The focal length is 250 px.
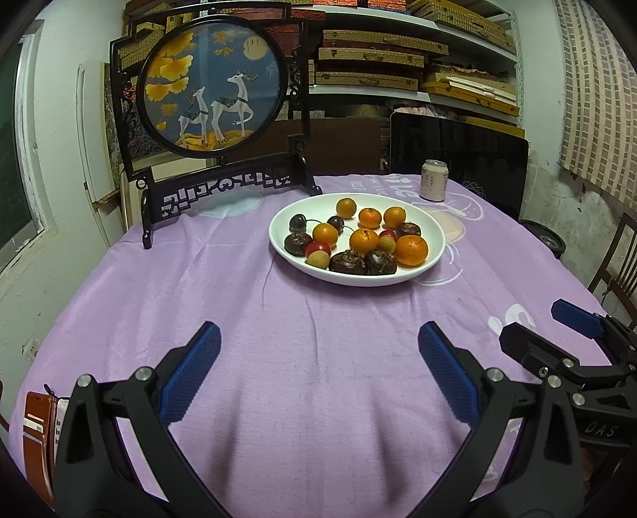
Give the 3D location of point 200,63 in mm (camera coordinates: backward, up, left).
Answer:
(-314, 351, 220)

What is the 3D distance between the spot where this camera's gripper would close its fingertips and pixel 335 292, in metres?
0.150

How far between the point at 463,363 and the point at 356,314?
18.0 centimetres

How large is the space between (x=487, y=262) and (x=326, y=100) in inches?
44.72

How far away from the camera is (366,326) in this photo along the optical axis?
0.771 ft

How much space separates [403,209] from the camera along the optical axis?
0.379 m

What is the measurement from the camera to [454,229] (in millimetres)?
397

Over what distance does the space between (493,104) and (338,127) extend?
0.958 meters

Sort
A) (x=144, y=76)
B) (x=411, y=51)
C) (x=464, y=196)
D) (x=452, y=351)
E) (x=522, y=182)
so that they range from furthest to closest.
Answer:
1. (x=522, y=182)
2. (x=411, y=51)
3. (x=464, y=196)
4. (x=144, y=76)
5. (x=452, y=351)

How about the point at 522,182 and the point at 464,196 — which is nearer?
the point at 464,196

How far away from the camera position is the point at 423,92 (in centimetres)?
100.5

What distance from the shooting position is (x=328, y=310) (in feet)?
0.839

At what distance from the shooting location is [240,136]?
0.444 metres

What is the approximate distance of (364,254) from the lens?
30.8 cm

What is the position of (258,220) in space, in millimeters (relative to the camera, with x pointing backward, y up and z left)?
(-448, 60, 112)

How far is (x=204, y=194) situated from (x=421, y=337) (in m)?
0.495

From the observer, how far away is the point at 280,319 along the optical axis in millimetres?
245

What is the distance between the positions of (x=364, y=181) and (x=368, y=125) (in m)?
0.635

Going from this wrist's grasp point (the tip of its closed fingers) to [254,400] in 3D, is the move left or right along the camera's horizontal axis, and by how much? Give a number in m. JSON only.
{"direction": "left", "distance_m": 0.052}

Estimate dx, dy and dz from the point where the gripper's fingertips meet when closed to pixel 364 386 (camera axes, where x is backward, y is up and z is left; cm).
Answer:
(-5.0, -7.7, -3.9)

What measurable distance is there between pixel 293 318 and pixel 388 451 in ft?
0.526

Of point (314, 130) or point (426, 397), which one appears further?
point (314, 130)

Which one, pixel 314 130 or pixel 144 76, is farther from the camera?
pixel 314 130

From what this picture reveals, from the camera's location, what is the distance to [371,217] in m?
0.380

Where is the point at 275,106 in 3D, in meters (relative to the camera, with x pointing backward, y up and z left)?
(-0.441, 0.306, 0.090)

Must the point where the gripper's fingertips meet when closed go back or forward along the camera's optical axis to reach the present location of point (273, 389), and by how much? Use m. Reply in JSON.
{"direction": "forward", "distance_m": 0.048}

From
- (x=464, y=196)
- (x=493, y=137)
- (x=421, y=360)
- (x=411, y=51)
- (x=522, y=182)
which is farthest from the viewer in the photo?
(x=522, y=182)
